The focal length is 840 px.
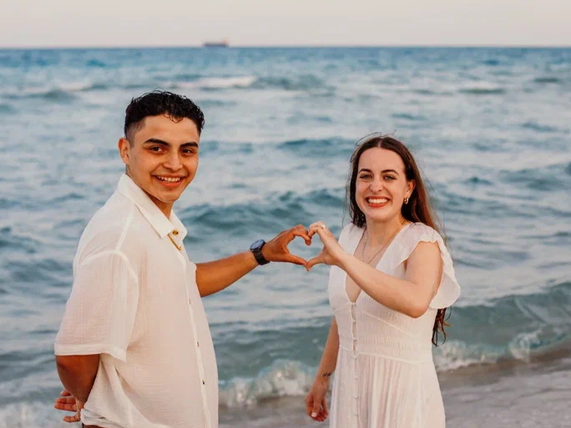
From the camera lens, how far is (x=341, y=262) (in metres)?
3.04

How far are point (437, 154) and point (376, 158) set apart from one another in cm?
1405

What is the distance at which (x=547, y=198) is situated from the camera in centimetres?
1339

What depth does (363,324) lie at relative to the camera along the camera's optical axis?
10.8 ft

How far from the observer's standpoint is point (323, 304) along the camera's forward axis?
8.24 m

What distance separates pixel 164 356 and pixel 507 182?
40.7 feet

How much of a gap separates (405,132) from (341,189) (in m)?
6.81

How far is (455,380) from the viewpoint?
645 cm

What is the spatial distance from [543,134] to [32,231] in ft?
41.5

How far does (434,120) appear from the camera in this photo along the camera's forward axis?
2163 cm

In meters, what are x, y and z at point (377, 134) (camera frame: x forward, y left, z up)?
(3.44, -0.38, 0.32)

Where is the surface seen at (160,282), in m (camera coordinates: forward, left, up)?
(2.71, 0.40, -0.22)

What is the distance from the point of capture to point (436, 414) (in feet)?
10.6

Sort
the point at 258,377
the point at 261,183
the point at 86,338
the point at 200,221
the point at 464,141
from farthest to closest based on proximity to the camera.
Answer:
the point at 464,141 > the point at 261,183 > the point at 200,221 > the point at 258,377 > the point at 86,338

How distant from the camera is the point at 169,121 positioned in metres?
2.86

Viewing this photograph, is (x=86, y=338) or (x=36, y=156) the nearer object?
(x=86, y=338)

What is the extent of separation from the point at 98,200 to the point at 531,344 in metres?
7.70

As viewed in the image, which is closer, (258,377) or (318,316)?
(258,377)

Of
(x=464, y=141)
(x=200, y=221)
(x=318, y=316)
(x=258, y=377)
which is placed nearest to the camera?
(x=258, y=377)

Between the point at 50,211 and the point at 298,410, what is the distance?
289 inches

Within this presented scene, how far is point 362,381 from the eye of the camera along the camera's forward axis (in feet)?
10.7

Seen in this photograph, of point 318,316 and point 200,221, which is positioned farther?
point 200,221

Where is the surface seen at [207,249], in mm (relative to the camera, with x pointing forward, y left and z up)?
(10535, 980, -440)
